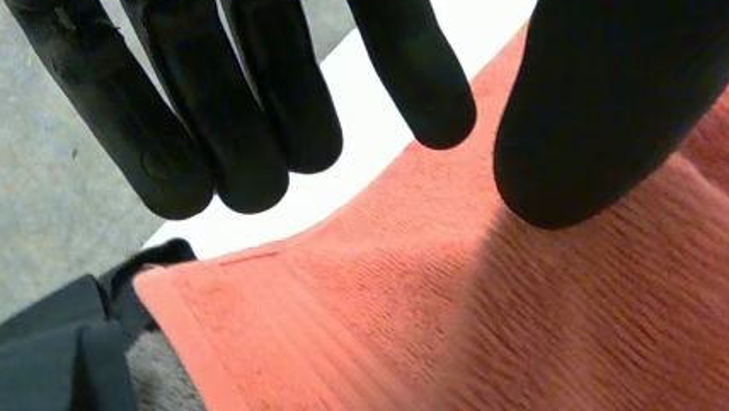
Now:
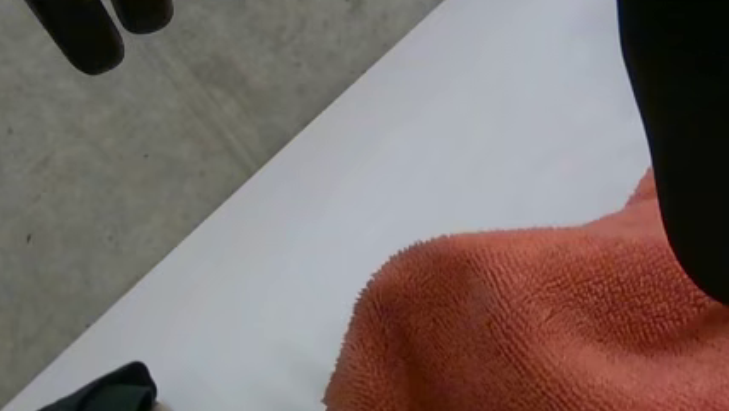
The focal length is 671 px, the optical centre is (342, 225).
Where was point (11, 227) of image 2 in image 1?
[55, 141]
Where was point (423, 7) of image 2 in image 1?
out of view
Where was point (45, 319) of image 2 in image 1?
[97, 238]
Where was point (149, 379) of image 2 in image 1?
[192, 258]
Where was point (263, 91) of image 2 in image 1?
out of view
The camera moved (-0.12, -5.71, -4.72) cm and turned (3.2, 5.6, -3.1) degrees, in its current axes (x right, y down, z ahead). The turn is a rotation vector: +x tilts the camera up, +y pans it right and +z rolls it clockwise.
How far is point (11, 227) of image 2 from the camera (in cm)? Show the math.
In image 1: (55, 141)
Lens distortion: small
Corrected for the turn = (55, 141) rotated by (-3.2, -5.6, 3.1) degrees = (-20, 158)
Parallax in y = 158 − 227 = -69 px
Pixels from centre = 158 − 225 = -67 px
Depth = (focal length × move down − pixels from centre × move ahead) / parallax = (671 × (-5.71) − (-67) × (-4.72)) / (-69) = (-3831.41 − 316.24) / (-69) = -4147.65 / (-69) = 60.1 cm
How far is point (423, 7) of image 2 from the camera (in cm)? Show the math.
In image 1: out of view, so can't triangulate
Depth ≈ 80.1 cm
